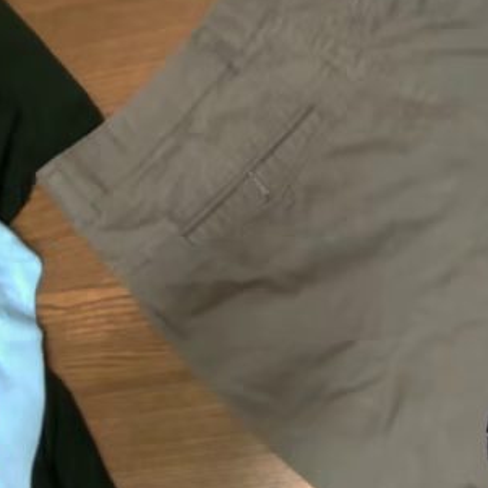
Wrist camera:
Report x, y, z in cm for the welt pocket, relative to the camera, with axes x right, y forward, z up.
(1.1, 38.1, 2.4)
